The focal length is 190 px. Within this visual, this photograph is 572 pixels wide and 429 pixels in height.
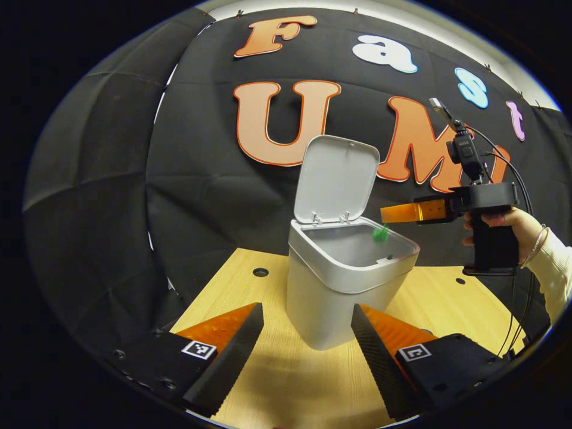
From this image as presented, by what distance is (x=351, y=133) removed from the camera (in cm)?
48.0

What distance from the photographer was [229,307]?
471 millimetres

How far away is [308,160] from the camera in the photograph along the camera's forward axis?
0.348 metres

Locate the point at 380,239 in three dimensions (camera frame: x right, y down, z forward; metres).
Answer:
(0.229, 0.068, 0.421)

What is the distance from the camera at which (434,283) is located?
0.558m

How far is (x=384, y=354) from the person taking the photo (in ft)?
0.209

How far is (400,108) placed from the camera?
413mm

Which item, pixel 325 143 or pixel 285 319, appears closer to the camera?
pixel 325 143

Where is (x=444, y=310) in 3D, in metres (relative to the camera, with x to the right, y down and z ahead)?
(0.532, 0.376, 0.399)

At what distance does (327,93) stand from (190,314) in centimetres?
79.4

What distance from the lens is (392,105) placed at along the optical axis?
416 millimetres

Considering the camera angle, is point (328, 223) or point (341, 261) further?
point (341, 261)

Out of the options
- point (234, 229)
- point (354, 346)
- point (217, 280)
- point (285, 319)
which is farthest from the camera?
point (234, 229)

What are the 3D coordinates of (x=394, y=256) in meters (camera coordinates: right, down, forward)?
(0.247, 0.110, 0.380)

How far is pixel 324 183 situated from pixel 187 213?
524mm

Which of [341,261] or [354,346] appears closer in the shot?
[354,346]

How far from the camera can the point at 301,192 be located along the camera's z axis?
37.8 centimetres

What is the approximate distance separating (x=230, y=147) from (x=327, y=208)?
1.230 feet

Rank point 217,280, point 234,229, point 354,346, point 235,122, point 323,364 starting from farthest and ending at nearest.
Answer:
point 234,229, point 217,280, point 235,122, point 354,346, point 323,364

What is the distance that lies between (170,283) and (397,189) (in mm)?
1044

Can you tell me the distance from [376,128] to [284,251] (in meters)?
0.607

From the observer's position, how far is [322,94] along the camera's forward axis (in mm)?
434

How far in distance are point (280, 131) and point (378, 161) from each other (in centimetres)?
29.1
